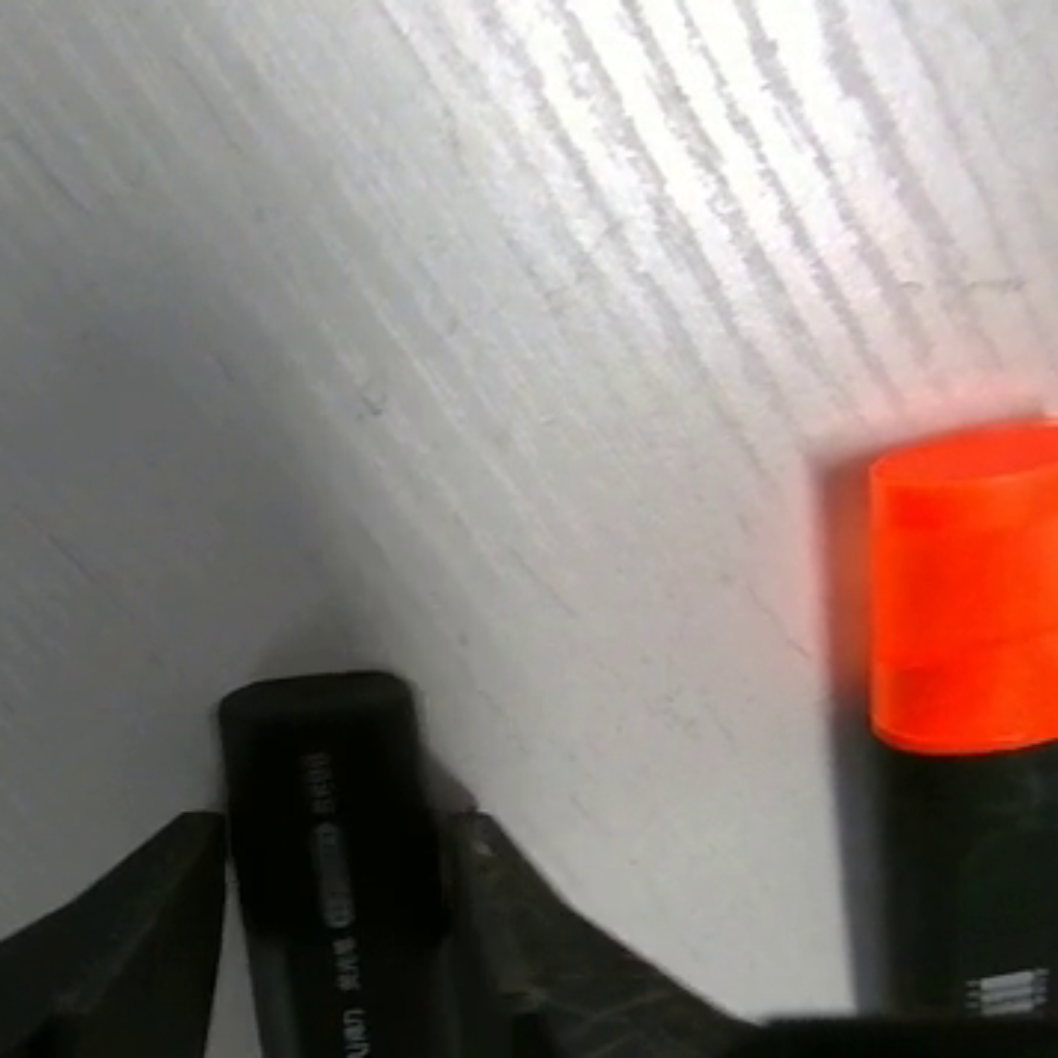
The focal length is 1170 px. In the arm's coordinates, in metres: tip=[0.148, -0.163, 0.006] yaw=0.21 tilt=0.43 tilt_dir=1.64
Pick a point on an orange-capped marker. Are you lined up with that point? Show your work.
Orange-capped marker: pixel (997, 520)
Where the gripper would land: (329, 832)
Offset right in the picture ~ 0.068 m
Offset up in the picture ~ 0.046 m
Picture right, in the arm's axes = (cos(yaw), sin(yaw)) = (cos(0.21), sin(0.21)) = (0.978, 0.208)
Picture up, in the arm's axes = (-sin(yaw), cos(yaw)) = (-0.208, 0.978)
Move = offset right * picture right + offset up * picture up = 0.068 * (0.978, 0.208) + 0.046 * (-0.208, 0.978) = (0.057, 0.059) m
New position = tip + move = (0.148, -0.163) + (0.057, 0.059) = (0.205, -0.104) m
Length of the move = sqrt(0.057**2 + 0.059**2) = 0.082 m
Lined up (within 0.02 m)? 0.082 >= 0.02, so no
